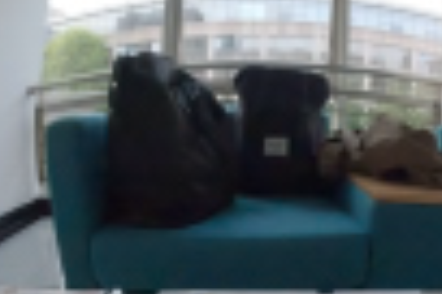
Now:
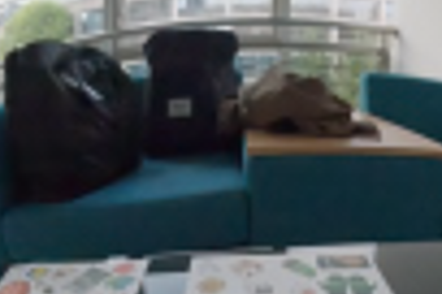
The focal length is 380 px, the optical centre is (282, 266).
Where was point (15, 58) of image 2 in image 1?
[129, 66]
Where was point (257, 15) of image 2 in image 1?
[316, 61]
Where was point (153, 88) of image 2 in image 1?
[247, 124]
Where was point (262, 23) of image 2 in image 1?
[321, 70]
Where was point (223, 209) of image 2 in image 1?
[344, 252]
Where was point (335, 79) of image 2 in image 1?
hidden
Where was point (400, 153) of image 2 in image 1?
out of view
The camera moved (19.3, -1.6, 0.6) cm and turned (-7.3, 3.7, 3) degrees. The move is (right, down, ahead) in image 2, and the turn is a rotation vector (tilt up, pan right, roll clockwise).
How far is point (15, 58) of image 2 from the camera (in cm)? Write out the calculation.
In image 1: (129, 66)
Lens distortion: too large to triangulate
Estimated depth ≈ 54.9 cm
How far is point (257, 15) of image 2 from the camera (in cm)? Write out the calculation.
In image 1: (316, 61)
Lens distortion: too large to triangulate
Estimated depth ≈ 240.4 cm
